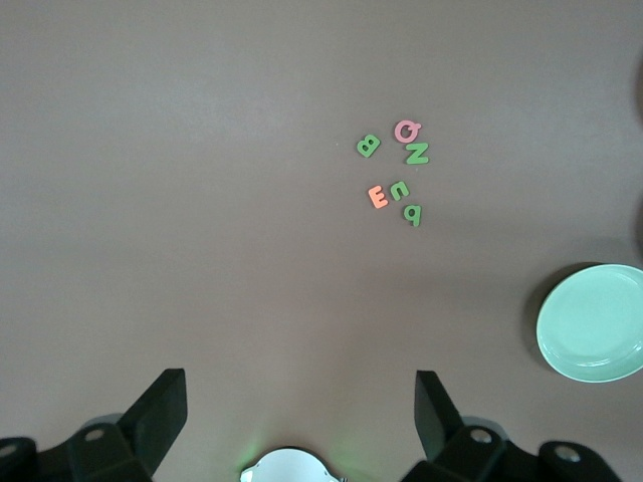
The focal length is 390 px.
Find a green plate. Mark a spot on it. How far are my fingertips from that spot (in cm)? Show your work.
Where the fingertips would meet: at (300, 392), depth ≈ 16.4 cm
Green plate: at (590, 318), depth ≈ 62.1 cm
Forward = object depth - fingertip depth = 62.1 - 16.4 = 45.7 cm
Right of the fingertips ≈ 43.8 cm
Down from the fingertips ≈ 5.6 cm
Total distance = √(forward² + right² + down²) = √(45.7² + 43.8² + 5.6²) = 63.5 cm
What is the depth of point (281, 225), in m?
0.626
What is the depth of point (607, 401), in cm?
65.6
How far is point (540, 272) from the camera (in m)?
0.617
